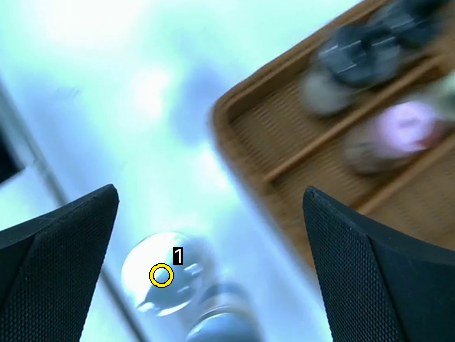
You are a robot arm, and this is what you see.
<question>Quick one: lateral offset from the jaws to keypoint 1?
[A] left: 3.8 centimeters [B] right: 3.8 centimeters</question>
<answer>A</answer>
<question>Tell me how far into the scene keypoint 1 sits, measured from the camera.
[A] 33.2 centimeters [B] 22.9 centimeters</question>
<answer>B</answer>
